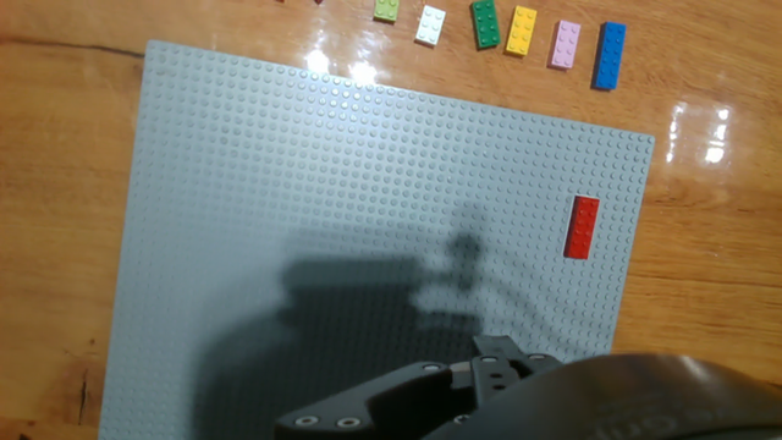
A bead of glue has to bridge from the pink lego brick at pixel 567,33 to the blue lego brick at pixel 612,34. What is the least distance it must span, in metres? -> 0.02m
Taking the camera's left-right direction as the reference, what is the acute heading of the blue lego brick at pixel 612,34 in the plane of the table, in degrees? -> 84°
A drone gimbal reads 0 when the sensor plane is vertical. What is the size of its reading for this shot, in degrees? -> 81°
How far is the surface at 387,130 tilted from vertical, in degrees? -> 89°
